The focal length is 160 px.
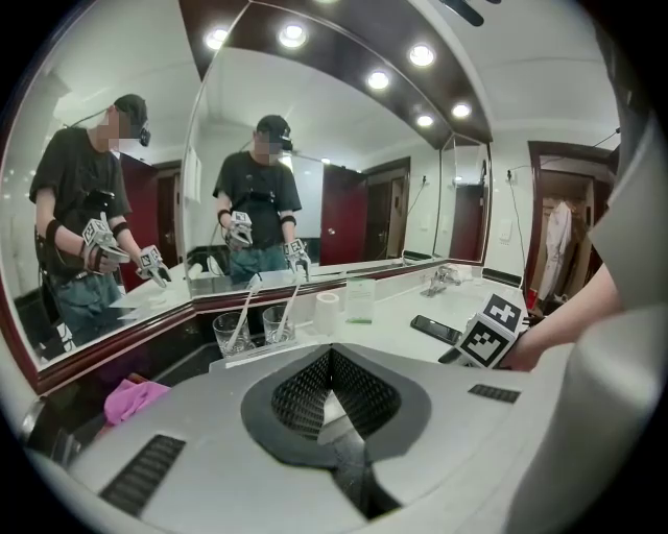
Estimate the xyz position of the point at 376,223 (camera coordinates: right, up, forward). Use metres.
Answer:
(0.655, 0.576, 2.151)

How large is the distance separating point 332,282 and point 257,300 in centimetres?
22.7

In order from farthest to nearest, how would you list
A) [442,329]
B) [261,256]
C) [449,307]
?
[261,256] > [449,307] > [442,329]

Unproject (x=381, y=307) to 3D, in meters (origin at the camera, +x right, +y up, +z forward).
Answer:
(0.203, -0.171, 0.595)

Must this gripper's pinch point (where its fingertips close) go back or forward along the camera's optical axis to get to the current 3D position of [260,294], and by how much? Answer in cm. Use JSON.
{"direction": "forward", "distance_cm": 25.7}

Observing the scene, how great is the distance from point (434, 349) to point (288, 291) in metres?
0.432

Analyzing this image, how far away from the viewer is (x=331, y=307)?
416 mm

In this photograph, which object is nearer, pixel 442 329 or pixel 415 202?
pixel 442 329

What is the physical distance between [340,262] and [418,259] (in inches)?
39.81

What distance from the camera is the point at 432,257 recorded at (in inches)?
56.04

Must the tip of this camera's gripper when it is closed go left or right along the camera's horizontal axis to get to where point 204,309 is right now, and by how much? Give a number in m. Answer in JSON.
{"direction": "left", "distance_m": 0.301}

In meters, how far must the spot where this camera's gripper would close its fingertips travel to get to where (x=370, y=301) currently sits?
0.402

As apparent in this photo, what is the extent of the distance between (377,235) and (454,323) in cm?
183.1

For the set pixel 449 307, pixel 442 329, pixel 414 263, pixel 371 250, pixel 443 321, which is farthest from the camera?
pixel 371 250

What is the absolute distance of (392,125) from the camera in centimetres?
118.3

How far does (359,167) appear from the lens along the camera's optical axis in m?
2.113

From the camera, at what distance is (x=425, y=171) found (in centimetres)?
134.6

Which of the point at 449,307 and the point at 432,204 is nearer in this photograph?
the point at 449,307

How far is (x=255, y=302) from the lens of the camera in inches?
14.13

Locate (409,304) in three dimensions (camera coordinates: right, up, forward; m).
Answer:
(0.343, -0.173, 0.626)

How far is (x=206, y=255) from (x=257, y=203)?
961 mm

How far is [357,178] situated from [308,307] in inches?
83.53

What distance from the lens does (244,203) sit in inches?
33.10

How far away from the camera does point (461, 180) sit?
3.468ft

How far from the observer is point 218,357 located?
29.3 cm

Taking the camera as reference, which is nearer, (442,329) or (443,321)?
(442,329)

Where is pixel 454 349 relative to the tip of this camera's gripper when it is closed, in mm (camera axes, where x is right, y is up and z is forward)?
(255, -129, 147)
